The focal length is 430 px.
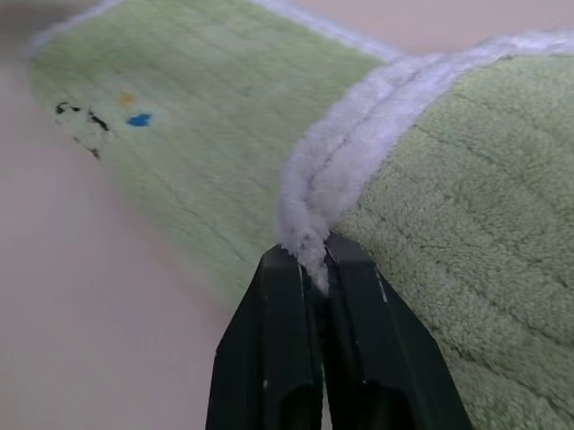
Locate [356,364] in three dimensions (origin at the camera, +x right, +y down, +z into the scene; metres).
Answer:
(0.010, 0.021, 0.061)

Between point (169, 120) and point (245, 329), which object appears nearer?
point (245, 329)

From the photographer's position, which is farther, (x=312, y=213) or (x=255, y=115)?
(x=255, y=115)

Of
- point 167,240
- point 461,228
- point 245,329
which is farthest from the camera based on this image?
point 167,240

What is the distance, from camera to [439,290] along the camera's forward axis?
3.46 inches

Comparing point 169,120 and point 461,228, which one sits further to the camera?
point 169,120

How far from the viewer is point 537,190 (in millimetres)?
96

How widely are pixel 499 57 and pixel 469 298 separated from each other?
0.238ft

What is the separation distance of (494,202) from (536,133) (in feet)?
0.071

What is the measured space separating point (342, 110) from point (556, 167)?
2.12 inches

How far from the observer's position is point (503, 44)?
0.124m

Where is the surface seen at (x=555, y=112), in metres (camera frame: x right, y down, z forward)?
(0.063, -0.024, 0.105)

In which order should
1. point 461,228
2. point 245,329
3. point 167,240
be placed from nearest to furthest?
point 245,329 → point 461,228 → point 167,240

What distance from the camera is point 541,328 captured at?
0.260 ft

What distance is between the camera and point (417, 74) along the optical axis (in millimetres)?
121

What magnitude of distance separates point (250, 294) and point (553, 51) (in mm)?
106

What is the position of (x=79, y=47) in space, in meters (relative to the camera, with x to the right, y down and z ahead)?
(-0.102, -0.083, 0.209)

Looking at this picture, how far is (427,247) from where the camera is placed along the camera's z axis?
0.094 metres

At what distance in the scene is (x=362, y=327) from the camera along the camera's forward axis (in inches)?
2.53

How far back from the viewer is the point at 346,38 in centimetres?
17.3

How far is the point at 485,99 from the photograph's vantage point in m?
0.112
